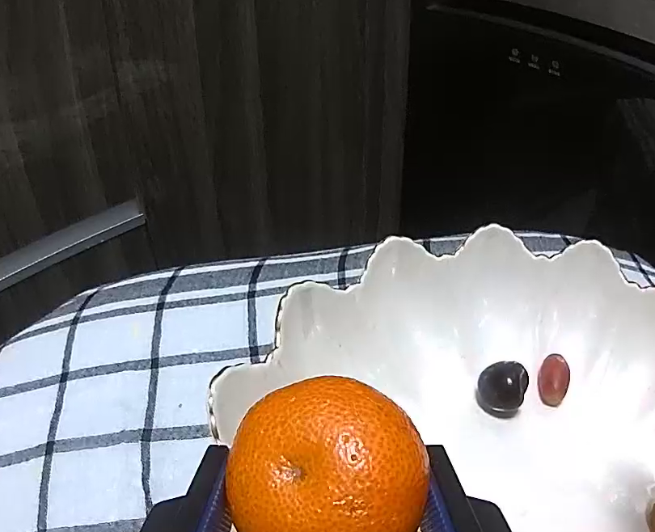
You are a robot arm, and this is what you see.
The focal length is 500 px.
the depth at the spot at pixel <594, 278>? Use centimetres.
26.1 centimetres

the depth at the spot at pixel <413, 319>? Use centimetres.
26.3 centimetres

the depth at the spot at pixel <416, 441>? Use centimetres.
10.0 centimetres

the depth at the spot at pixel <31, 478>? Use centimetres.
21.5 centimetres

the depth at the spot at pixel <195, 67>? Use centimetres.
53.3 centimetres

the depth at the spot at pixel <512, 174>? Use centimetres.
62.2 centimetres

